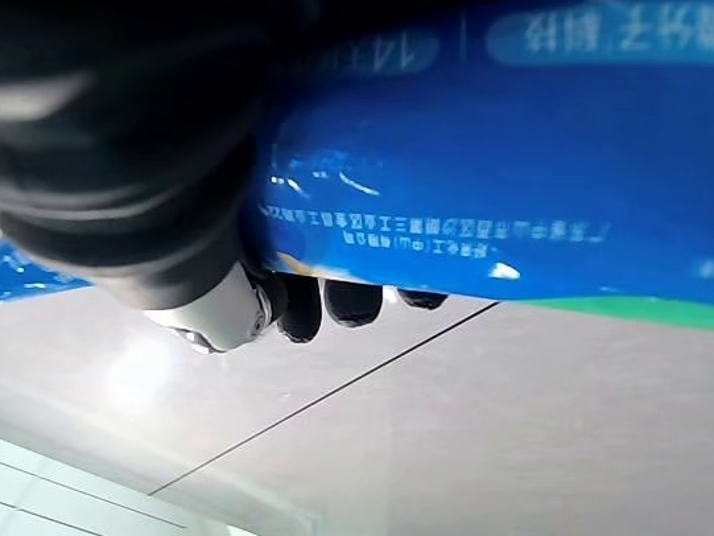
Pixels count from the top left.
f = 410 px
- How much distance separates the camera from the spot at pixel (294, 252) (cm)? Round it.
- 9 centimeters.
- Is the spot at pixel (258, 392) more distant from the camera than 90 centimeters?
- No.
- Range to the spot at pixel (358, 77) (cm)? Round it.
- 7 centimeters.
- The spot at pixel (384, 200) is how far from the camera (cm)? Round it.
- 7 centimeters.
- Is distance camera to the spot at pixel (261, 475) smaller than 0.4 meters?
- No.
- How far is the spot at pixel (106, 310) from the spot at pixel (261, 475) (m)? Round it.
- 0.53 meters.
